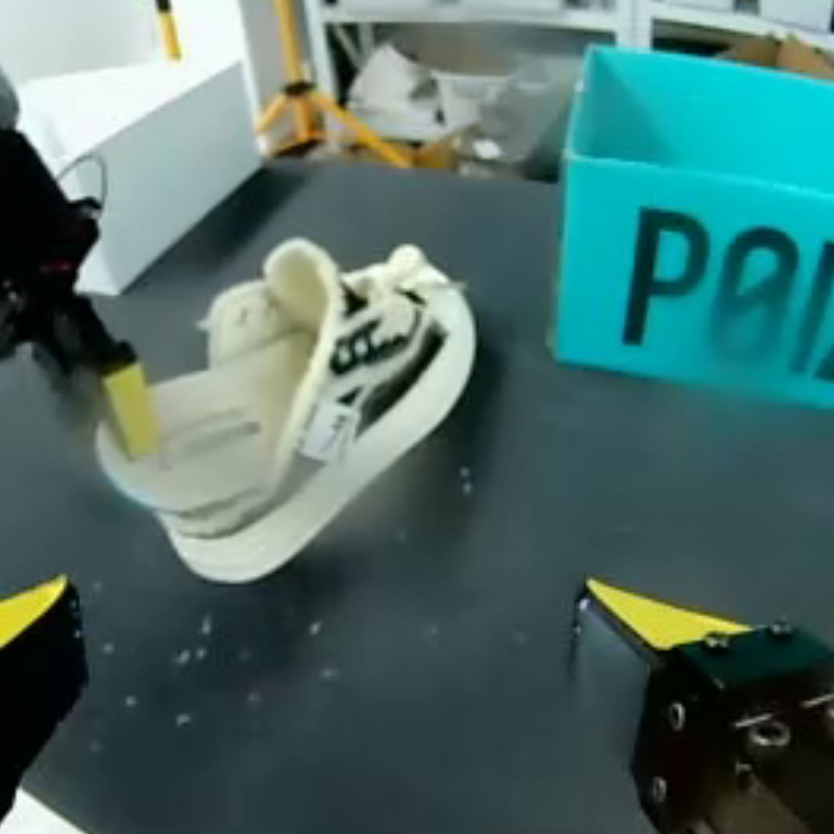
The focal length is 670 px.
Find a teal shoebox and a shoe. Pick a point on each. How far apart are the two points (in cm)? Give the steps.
Teal shoebox: pixel (778, 236), depth ≈ 32.6 cm
Shoe: pixel (334, 372), depth ≈ 35.6 cm
Offset across the image ≈ 27.1 cm
Depth offset = 35.6 − 32.6 = 3.0 cm
Straight-line distance = √(offset across the image² + depth offset²) = √(27.1² + 3.0²) = 27.3 cm
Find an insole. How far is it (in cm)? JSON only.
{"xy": [220, 417], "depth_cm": 34.2}
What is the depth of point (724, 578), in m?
0.30
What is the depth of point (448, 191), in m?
0.68
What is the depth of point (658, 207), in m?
0.35
